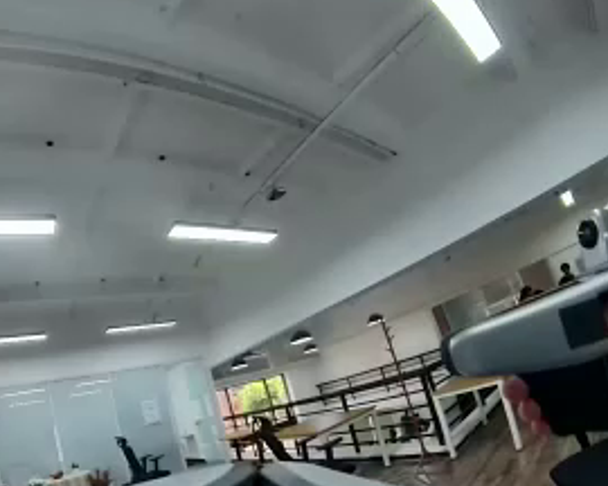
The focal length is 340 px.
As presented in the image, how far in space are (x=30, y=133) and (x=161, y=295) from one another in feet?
12.878

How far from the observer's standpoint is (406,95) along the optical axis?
3.325m

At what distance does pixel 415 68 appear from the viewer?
3.041 metres

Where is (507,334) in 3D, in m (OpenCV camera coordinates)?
(0.102, 0.041, 0.154)

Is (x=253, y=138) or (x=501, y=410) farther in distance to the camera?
(x=501, y=410)

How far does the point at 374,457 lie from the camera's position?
3.820 metres

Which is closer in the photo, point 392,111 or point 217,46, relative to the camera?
point 217,46

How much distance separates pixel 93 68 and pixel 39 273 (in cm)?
349.1

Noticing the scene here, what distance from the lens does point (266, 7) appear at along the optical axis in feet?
6.784

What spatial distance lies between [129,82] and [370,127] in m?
2.364

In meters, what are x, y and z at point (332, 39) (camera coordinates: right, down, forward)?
(0.234, -1.534, 2.462)

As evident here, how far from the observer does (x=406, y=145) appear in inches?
153.72

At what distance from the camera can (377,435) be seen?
3.640m

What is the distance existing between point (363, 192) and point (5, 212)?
4.037 metres

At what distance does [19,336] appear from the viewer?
3527 mm

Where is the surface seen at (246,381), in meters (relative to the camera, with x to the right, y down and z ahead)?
(-1.002, 2.466, 5.670)

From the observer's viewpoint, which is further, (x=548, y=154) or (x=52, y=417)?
(x=52, y=417)

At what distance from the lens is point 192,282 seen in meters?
6.127

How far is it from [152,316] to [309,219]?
364.8 cm

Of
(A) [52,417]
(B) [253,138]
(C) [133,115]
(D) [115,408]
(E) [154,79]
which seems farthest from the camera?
(D) [115,408]

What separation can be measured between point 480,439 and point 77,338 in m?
6.244

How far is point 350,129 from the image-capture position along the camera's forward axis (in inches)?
136.35

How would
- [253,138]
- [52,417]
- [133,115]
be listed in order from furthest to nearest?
1. [52,417]
2. [253,138]
3. [133,115]
